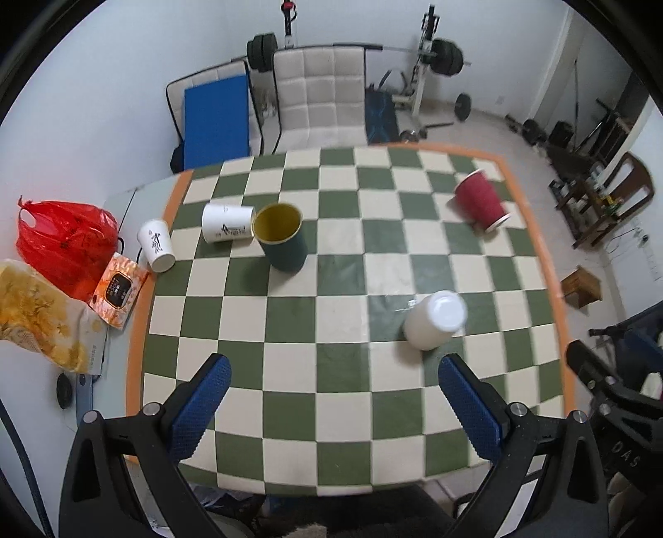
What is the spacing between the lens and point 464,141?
5.447 ft

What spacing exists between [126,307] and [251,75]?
191.8cm

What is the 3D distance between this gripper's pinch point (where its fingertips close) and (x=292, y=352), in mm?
245

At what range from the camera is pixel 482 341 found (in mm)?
356

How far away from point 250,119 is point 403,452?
1218 mm

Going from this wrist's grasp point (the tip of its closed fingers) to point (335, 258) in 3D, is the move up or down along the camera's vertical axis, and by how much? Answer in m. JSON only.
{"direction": "up", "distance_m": 0.072}

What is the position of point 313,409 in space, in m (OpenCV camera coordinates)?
(-0.027, 0.180, 0.324)

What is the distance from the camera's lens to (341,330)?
37.0cm

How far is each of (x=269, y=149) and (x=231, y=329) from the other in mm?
1015

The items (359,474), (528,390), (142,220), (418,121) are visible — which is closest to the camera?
(359,474)

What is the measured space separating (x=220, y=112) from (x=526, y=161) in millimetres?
2411

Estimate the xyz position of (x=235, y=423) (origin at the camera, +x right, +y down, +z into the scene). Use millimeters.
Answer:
(-142, 210, 313)

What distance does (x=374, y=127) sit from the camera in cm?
140.5

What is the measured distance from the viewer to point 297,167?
51.1 cm

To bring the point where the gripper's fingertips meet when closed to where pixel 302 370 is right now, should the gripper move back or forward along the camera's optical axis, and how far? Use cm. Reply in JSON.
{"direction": "forward", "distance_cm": 21.7}

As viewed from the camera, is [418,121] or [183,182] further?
[418,121]

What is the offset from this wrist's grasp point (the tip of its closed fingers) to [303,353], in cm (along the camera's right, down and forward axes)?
(-4.2, 7.0, 22.6)

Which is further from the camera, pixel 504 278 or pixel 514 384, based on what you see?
pixel 504 278

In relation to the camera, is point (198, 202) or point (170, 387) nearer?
point (170, 387)

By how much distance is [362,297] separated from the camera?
1.280ft

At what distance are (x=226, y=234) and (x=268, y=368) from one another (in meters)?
0.231

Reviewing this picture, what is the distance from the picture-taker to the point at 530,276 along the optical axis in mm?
400

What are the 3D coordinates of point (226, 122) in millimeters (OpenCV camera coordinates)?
(-420, -623, 796)

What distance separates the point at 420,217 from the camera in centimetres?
45.2

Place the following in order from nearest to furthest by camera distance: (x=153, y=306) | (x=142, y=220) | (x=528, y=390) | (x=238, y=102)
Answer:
(x=528, y=390), (x=153, y=306), (x=142, y=220), (x=238, y=102)

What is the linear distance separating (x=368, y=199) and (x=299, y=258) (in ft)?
0.632

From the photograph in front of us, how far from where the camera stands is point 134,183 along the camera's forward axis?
0.660 metres
